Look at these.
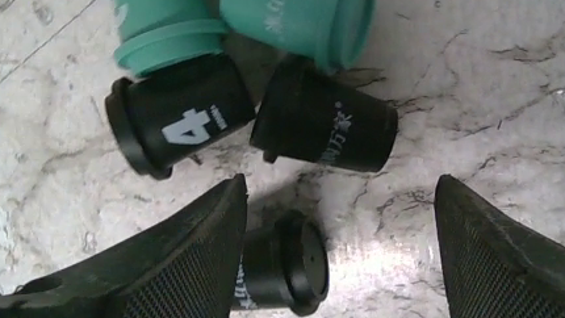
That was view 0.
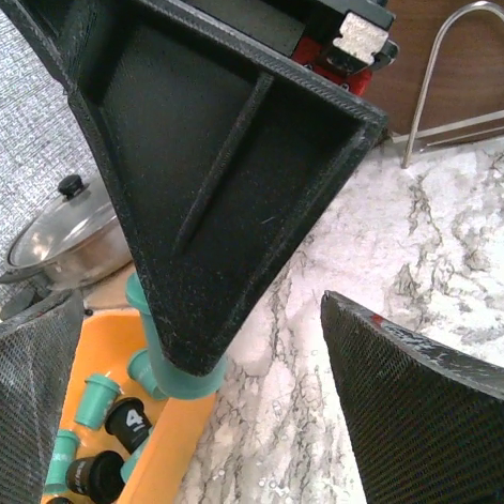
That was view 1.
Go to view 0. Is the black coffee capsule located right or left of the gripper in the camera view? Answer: left
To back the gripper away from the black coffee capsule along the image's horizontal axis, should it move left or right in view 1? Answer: right
